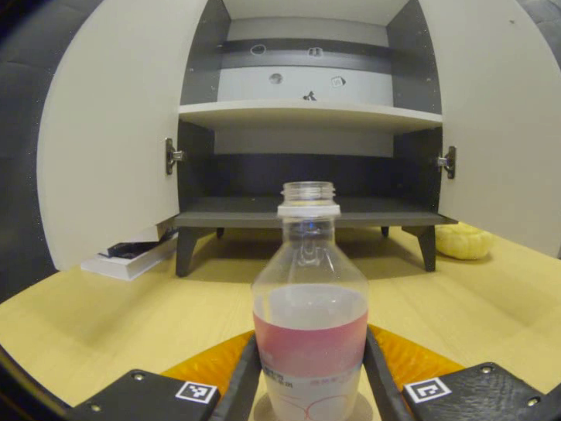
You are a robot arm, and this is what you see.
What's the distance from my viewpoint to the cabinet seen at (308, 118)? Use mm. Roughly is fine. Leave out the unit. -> 445
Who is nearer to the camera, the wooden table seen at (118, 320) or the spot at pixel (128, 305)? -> wooden table seen at (118, 320)
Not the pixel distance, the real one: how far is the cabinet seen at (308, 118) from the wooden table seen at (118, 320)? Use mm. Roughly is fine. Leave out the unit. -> 522
